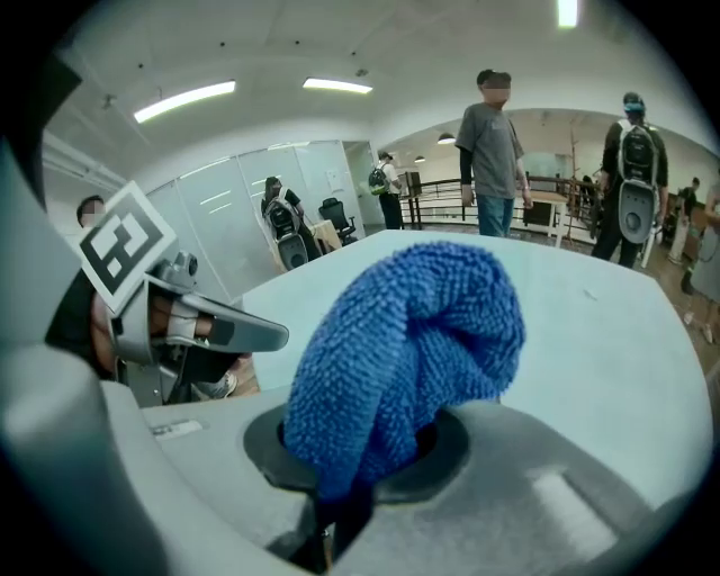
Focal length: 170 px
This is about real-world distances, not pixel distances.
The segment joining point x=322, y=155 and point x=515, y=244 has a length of 3.92m.
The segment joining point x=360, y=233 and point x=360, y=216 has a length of 0.42m.
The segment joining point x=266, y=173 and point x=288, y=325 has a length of 3.47m.
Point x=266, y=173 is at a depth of 2.53m.
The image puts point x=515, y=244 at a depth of 0.45m.
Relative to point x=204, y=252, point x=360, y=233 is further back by 1.86m.
